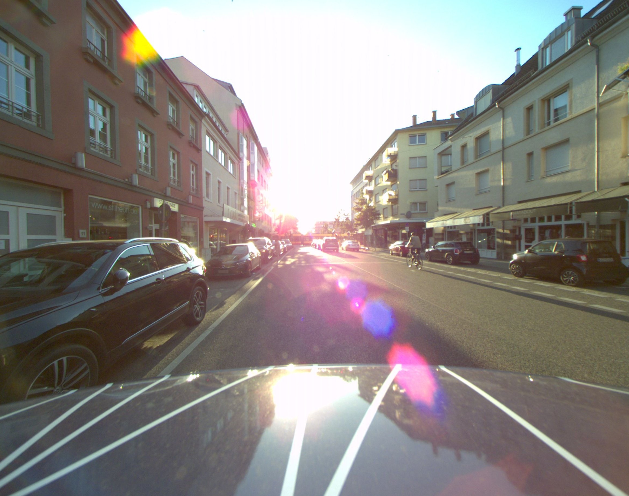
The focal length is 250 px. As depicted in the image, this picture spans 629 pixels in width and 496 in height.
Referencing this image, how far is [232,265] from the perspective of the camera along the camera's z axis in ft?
32.5

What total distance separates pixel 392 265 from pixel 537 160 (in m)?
9.92

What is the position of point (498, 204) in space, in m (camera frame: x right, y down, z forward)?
(12.48, -2.93, 16.63)

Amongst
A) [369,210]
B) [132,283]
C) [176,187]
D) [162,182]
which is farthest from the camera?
[369,210]

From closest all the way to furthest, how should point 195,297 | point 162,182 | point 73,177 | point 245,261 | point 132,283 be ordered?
point 132,283 → point 195,297 → point 73,177 → point 245,261 → point 162,182

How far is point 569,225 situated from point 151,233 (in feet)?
68.1

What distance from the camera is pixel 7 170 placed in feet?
18.2

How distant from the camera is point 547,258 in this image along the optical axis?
8.62 metres

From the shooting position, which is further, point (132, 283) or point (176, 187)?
point (176, 187)

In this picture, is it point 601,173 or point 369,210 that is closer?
point 601,173

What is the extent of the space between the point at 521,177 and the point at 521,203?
1532mm

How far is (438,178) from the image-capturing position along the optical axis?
23.8 meters

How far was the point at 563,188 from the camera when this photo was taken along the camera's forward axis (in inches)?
489

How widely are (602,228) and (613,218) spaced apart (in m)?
0.59

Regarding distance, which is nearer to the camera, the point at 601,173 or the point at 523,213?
the point at 601,173

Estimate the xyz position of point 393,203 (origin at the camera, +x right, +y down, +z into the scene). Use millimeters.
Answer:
(11514, -6521, 35896)

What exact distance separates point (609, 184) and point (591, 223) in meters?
1.78

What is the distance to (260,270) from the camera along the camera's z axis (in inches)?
527

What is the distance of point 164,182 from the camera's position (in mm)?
11705

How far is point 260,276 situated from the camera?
11.4 metres

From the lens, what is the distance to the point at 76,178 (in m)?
7.20

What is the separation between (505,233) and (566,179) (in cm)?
446

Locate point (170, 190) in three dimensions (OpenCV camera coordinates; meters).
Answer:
(-7.25, -2.91, 12.35)
